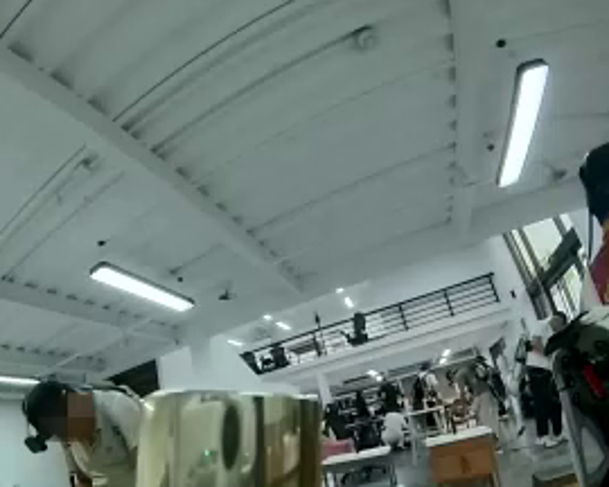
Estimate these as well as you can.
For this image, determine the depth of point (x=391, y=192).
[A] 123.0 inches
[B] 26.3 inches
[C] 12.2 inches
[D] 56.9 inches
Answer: A
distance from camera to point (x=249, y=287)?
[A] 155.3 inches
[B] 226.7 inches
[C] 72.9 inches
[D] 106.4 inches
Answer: A
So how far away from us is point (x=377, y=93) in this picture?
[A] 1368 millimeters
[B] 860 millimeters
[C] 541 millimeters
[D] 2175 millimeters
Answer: D
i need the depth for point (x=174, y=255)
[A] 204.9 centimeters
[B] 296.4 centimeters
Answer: B
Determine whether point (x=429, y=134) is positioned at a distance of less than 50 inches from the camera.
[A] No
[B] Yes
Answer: A
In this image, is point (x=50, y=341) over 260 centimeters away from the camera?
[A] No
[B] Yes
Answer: B
